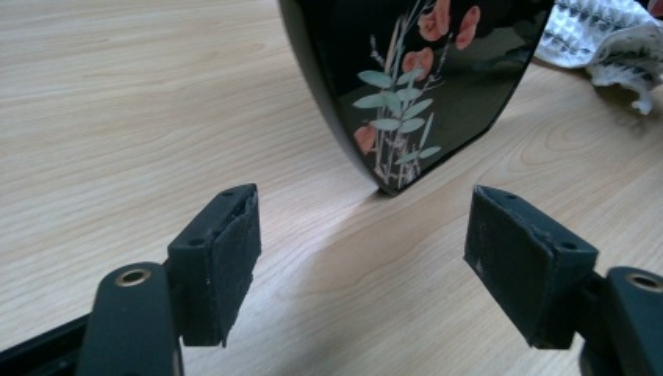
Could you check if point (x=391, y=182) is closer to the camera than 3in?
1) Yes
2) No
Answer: 2
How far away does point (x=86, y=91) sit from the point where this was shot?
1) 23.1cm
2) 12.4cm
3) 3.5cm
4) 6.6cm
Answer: 1
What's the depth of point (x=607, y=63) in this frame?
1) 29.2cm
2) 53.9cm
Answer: 1
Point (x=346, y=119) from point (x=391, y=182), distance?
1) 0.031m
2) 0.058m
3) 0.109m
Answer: 2
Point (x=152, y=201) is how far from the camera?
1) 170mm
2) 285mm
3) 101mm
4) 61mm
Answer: 1
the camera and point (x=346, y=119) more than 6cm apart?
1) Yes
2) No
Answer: 1
